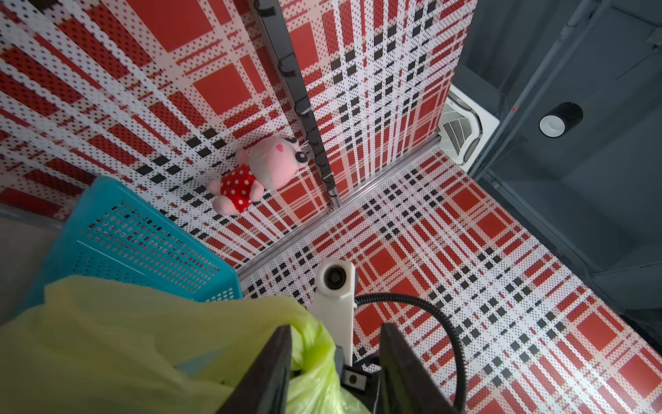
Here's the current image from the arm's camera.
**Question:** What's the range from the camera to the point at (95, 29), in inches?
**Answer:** About 10.7 in

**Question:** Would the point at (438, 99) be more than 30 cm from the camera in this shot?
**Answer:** Yes

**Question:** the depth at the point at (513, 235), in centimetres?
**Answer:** About 76.2 cm

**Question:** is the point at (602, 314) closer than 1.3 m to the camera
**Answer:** Yes

